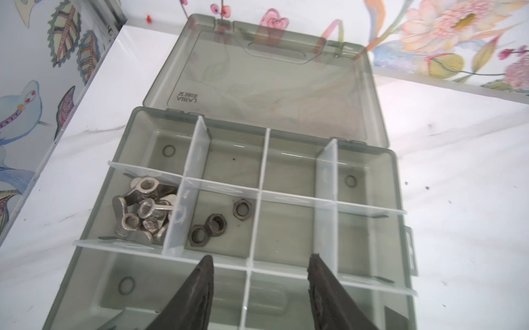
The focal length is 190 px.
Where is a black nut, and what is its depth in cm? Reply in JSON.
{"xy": [215, 225], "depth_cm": 21.0}
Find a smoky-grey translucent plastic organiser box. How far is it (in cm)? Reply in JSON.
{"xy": [293, 156], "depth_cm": 24.8}
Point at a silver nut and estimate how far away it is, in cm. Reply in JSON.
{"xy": [241, 205], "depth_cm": 22.1}
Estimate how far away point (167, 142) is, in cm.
24.2
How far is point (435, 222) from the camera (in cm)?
23.9
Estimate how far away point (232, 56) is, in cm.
29.8
